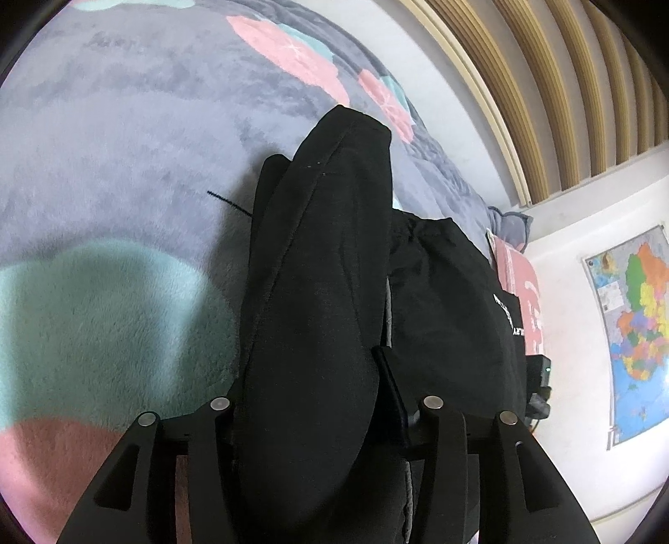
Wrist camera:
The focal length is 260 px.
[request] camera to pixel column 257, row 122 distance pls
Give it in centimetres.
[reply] 16.5
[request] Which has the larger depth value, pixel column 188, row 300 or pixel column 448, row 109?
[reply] pixel column 448, row 109
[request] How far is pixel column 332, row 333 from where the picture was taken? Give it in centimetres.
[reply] 9.2
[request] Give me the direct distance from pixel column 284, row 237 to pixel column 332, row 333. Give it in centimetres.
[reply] 4.4
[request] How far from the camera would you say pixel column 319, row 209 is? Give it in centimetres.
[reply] 11.1
